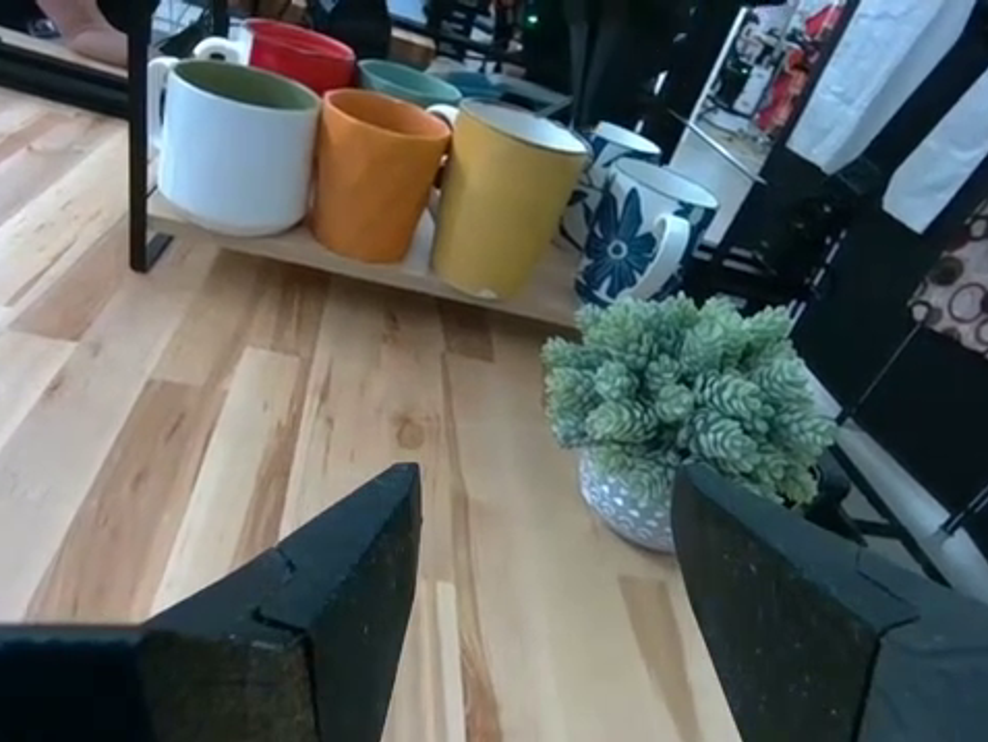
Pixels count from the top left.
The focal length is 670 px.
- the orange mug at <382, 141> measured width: 3.1 inches
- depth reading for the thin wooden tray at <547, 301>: 20.8 inches
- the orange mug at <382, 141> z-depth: 16.8 inches
